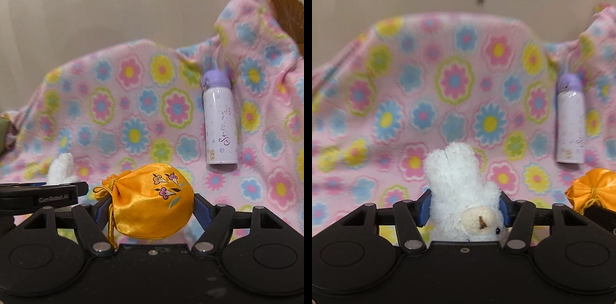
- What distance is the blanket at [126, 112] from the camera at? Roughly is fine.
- around 363 mm
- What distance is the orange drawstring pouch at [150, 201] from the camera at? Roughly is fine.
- around 111 mm
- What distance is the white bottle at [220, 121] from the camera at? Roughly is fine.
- around 305 mm
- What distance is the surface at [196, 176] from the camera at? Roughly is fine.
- around 328 mm
